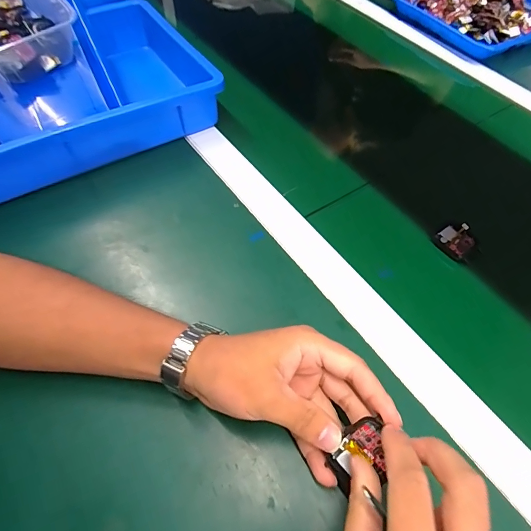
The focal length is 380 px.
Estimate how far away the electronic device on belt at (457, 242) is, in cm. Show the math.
Opposite edges: (442, 228), (470, 256)
Physical size: about 4.1 cm
Apparent size = sqrt((470 - 442)^2 + (256 - 228)^2) = 40 px
Distance = focal length * physical size / apparent size = 380 * 4.1 / 40 = 38.9 cm
